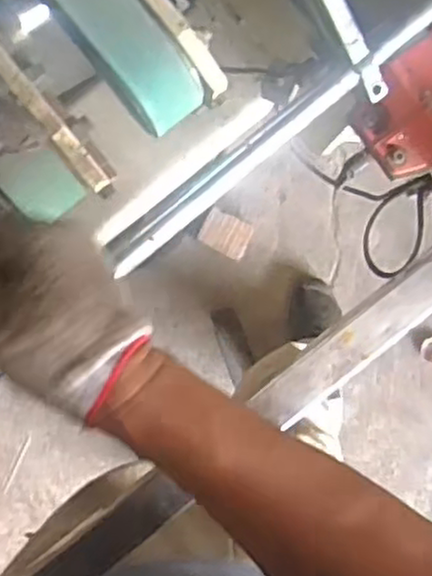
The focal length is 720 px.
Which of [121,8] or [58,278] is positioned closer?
[58,278]

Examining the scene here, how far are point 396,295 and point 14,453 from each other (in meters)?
1.005

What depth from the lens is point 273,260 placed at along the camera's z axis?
134.6 cm

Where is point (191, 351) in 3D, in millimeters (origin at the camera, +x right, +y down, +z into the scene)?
(-45, 117, 1342)

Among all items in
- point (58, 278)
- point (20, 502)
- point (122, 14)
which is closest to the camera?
point (58, 278)

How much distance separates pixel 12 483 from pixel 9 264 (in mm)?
1082

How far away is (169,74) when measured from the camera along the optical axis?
17.80 inches

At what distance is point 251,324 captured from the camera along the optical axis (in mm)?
1355

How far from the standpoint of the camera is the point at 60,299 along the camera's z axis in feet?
1.118

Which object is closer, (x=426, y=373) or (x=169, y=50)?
(x=169, y=50)

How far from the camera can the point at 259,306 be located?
53.29 inches

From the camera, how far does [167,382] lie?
360 mm

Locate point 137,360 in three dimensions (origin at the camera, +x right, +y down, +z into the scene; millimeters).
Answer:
(-39, 36, 361)

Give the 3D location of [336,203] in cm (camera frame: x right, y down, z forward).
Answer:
(22.6, -15.9, 134.0)

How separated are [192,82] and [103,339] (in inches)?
7.53

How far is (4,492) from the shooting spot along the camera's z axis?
131.7 centimetres

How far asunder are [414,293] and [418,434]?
35.14 inches

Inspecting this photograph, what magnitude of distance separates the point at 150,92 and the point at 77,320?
0.180 meters

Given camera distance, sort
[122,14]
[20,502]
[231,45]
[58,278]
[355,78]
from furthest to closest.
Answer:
[20,502]
[231,45]
[355,78]
[122,14]
[58,278]

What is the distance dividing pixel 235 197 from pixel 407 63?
0.810m

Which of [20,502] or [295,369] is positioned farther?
[20,502]

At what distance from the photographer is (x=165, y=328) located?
1.337m

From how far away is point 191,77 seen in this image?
1.489 feet
